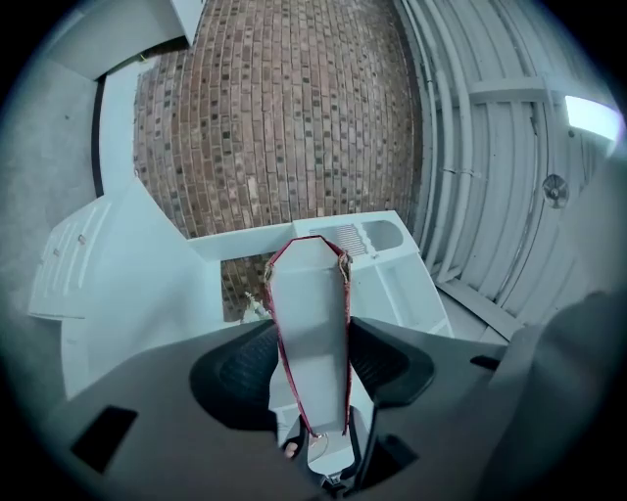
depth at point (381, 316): 0.667 meters
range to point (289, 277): 0.082 meters
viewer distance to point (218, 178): 0.764 meters
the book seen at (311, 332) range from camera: 0.085 meters
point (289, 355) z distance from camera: 0.087 meters
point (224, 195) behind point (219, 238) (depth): 0.187 meters
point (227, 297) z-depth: 1.042 meters
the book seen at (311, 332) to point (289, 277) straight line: 0.038 meters
